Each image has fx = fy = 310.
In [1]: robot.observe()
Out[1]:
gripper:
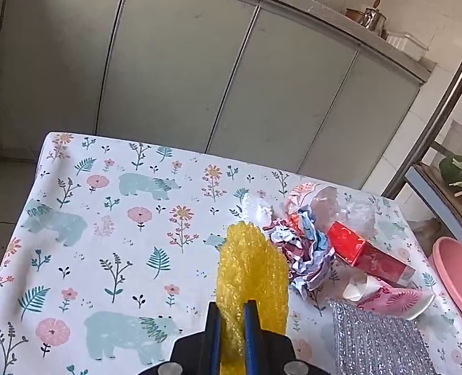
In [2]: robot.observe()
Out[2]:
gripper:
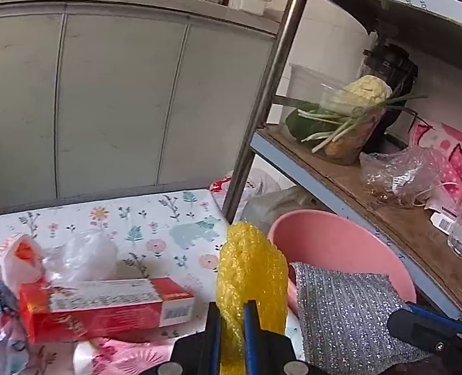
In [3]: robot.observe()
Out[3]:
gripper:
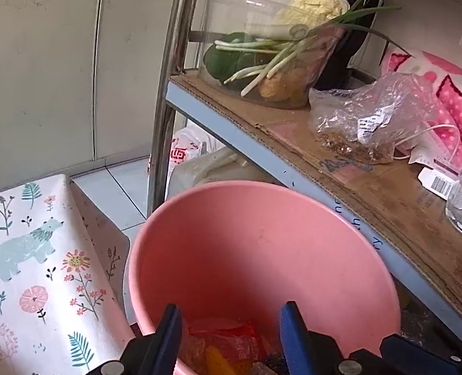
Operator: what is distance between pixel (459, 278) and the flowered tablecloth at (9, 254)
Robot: Approximately 39.1 centimetres.
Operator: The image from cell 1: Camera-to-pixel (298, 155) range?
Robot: Approximately 120.9 centimetres.
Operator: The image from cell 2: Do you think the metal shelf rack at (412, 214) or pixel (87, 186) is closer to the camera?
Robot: The metal shelf rack at (412, 214).
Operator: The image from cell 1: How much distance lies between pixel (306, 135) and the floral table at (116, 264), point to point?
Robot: Approximately 103.9 centimetres.
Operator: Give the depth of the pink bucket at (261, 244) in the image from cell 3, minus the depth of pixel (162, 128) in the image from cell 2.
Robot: -72.9 centimetres.
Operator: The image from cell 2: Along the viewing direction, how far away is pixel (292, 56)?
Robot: Approximately 107.4 centimetres.
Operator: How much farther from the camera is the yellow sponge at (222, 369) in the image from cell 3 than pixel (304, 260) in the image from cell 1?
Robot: 8.4 centimetres.
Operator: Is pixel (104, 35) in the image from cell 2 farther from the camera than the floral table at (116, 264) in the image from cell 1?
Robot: Yes.
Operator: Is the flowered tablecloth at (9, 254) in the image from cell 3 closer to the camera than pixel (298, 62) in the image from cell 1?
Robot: Yes.
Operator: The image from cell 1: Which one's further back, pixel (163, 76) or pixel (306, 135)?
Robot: Pixel (306, 135).
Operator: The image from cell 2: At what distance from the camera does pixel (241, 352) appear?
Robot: Approximately 10.7 centimetres.
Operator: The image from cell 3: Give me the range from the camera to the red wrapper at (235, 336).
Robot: Approximately 37.5 centimetres.
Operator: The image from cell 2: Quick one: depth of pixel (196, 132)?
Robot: Approximately 116.9 centimetres.
